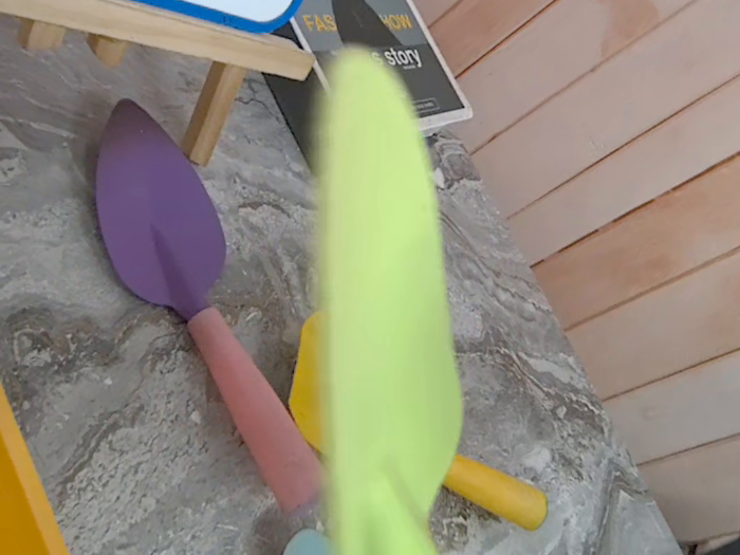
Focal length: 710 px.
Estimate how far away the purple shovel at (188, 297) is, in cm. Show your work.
Physical size ≈ 17.7 cm
Edges: (113, 111), (255, 461)
Size in the image = √((255 − 113)² + (461 − 111)²) = 378 px
Depth = focal length × physical size / size in the image = 710 × 17.7 / 378 = 33.2 cm
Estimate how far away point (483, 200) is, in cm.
62.7
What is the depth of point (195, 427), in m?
0.340
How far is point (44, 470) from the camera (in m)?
0.284
